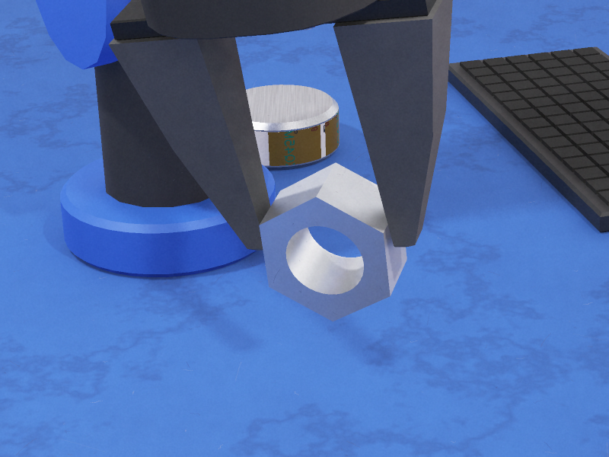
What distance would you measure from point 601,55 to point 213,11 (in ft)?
2.83

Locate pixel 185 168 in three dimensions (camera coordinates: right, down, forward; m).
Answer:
(-0.072, -0.036, 0.938)

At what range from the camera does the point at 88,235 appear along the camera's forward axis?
37.00 inches

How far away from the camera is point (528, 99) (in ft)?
3.75

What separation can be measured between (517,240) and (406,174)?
1.756ft

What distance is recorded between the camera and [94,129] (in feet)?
3.81

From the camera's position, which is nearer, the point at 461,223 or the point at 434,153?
the point at 434,153

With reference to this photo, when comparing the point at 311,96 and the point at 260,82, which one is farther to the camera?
the point at 260,82

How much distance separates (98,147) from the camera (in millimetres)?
1131

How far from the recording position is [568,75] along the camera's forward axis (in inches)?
46.88

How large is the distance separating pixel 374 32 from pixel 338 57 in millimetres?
884

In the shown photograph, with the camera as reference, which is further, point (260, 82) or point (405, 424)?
point (260, 82)

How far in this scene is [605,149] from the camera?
3.452 ft

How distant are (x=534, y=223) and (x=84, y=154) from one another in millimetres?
333

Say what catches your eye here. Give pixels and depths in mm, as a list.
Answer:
- nut (318, 267): 481 mm

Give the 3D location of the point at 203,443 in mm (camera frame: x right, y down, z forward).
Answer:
(-50, 106, 770)

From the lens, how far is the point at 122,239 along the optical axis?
927 millimetres

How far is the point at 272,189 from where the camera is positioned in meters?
0.97
